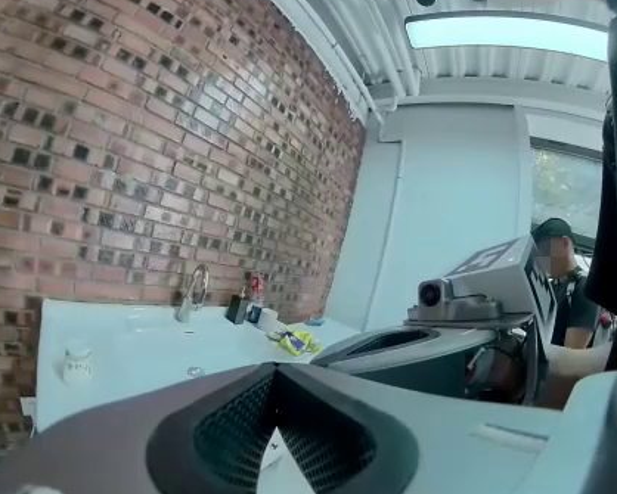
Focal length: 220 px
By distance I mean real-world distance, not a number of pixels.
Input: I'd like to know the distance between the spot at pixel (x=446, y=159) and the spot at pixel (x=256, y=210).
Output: 158.7 centimetres
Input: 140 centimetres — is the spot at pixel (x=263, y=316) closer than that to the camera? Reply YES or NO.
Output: YES
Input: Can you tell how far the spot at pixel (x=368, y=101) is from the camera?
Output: 168.8 centimetres
